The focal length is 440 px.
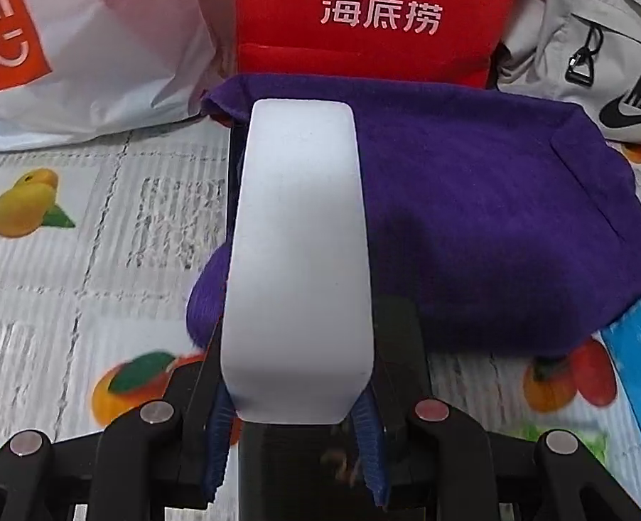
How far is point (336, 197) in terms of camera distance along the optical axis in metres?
0.10

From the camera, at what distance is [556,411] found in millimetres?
232

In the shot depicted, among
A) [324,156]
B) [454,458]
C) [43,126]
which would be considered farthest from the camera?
[43,126]

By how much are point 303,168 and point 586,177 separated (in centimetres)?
34.3

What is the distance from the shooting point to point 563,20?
0.32m

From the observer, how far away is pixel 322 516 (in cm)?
13.7

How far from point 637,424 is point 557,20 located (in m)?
0.35

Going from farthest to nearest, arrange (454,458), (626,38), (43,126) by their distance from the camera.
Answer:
(626,38) → (43,126) → (454,458)

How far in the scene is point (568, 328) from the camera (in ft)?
0.77

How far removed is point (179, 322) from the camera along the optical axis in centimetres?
23.6

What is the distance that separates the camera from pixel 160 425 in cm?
7.5

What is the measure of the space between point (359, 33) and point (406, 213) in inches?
5.86

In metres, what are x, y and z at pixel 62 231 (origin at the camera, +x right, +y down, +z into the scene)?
(-0.172, -0.016, 0.256)

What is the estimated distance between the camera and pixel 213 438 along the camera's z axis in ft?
0.26

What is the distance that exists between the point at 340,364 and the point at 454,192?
10.44 inches

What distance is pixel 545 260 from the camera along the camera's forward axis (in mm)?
291

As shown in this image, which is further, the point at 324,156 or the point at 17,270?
the point at 17,270

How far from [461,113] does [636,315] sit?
226 mm

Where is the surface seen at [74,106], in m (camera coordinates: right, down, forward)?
(-0.168, -0.103, 0.251)

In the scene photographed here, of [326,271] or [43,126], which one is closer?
[326,271]

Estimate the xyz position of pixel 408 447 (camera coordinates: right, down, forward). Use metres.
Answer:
(0.017, 0.036, 0.078)

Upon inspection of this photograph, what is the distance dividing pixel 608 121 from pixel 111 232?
18.72 inches

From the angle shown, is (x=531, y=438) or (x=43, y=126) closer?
(x=531, y=438)
